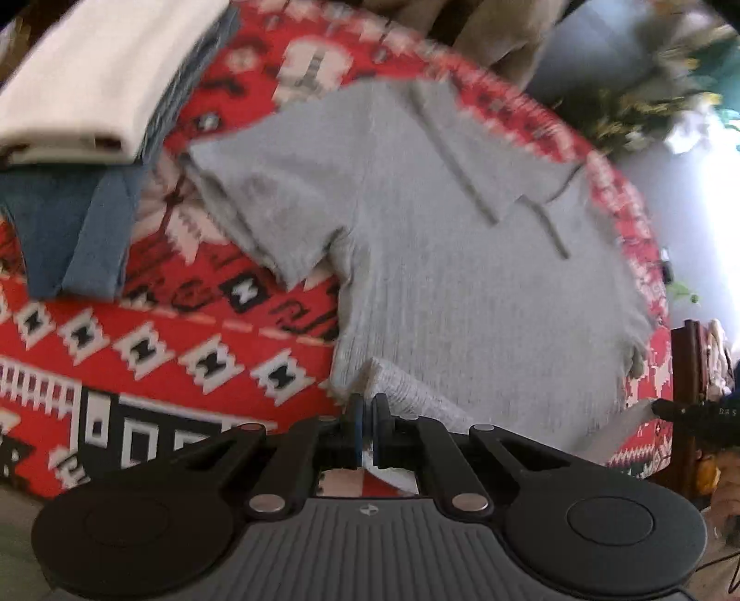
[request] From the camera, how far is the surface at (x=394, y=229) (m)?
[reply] 0.255 metres
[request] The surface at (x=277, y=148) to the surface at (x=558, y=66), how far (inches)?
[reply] 65.3 inches
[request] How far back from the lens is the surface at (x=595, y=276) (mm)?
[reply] 373 millimetres
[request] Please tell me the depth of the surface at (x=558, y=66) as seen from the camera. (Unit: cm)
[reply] 108.1 centimetres
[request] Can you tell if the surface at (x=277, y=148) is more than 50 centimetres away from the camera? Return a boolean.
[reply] false
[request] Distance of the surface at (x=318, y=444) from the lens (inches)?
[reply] 3.8 inches
